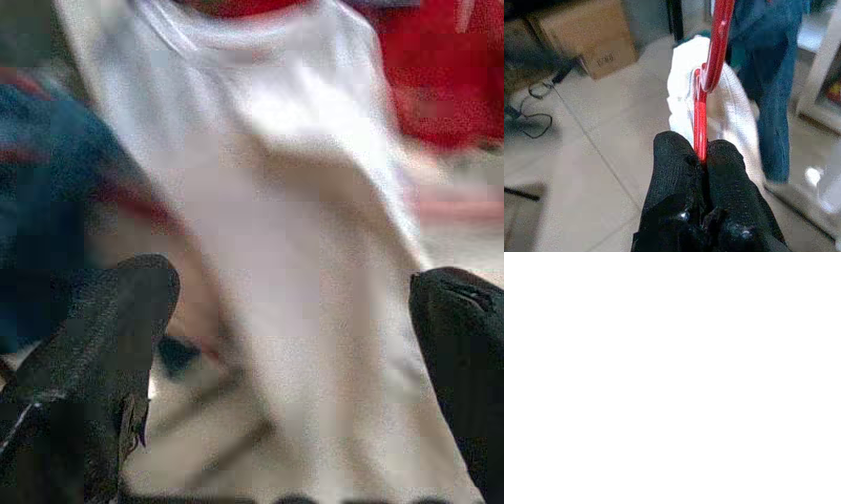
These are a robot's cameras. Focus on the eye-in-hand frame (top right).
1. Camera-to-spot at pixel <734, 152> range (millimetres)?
Roughly 83 mm from the viewpoint.
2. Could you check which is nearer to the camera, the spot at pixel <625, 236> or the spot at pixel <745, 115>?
The spot at pixel <745, 115>, by the look of it.
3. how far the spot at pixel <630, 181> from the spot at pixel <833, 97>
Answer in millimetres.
About 963 mm.
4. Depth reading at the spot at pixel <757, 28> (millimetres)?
379 mm from the camera.
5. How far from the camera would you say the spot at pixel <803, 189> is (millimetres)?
I'd estimate 928 mm.
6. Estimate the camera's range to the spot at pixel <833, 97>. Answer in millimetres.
1042 mm, roughly.
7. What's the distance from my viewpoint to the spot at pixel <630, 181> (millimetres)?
Depth: 1028 mm.
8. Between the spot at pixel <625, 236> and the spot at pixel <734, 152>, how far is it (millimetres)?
907 mm
